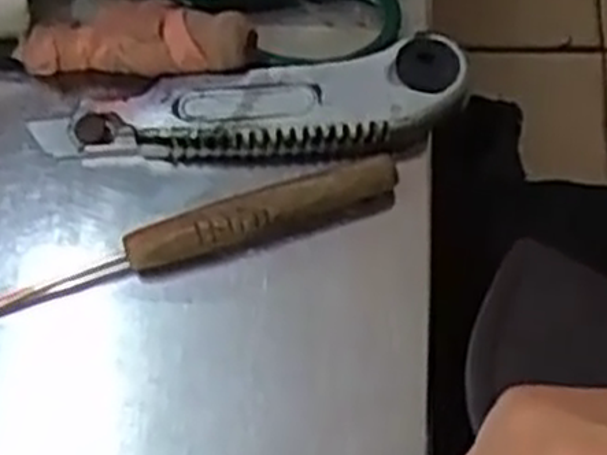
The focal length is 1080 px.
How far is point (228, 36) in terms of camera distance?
39.9 centimetres

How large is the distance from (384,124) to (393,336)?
0.255ft

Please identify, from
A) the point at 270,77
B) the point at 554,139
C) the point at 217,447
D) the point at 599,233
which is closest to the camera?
the point at 217,447

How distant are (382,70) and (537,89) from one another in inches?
39.66

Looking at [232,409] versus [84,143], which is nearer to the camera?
[232,409]

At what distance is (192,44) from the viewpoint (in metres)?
0.400

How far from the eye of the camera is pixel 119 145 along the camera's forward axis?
1.342 feet

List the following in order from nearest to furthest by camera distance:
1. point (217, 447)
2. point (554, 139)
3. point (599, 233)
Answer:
point (217, 447)
point (599, 233)
point (554, 139)

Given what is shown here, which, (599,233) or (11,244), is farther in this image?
(599,233)

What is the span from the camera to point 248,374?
1.231 feet

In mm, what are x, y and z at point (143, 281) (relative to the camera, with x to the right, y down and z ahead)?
(-59, 20, 394)

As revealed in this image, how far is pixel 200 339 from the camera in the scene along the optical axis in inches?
14.97

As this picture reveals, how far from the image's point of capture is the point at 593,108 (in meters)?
1.367

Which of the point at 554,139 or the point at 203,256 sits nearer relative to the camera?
the point at 203,256

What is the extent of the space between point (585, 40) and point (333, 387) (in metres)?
1.100

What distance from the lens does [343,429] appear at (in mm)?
370

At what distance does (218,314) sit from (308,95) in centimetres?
8.7

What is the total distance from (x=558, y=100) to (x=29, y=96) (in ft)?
3.391

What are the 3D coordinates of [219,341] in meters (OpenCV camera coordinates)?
(-0.029, 0.040, 0.380)

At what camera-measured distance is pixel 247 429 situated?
0.368m

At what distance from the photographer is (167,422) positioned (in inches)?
14.53

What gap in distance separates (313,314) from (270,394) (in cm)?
3.3

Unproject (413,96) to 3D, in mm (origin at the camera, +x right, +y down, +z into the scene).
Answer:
(40, -48, 398)
